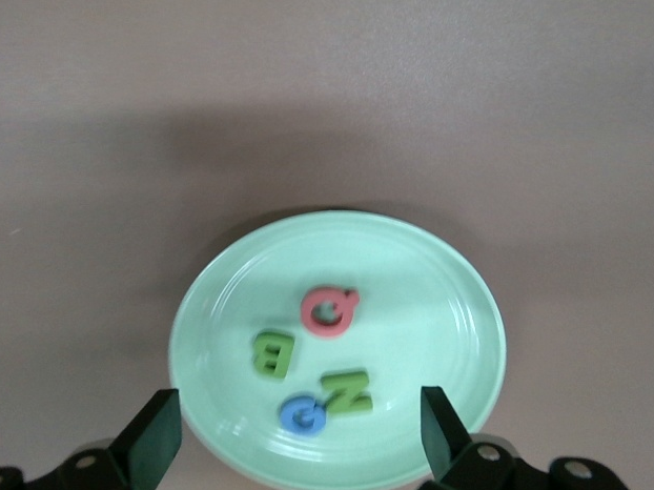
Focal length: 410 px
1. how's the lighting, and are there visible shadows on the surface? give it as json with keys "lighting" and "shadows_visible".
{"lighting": "dim and soft", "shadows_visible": true}
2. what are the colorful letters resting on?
they're resting on a pale mint green plate.
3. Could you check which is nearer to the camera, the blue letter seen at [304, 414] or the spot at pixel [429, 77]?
spot at pixel [429, 77]
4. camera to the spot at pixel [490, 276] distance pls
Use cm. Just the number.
25
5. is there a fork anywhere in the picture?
no, there's no fork in view.
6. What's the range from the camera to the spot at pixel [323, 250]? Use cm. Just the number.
24
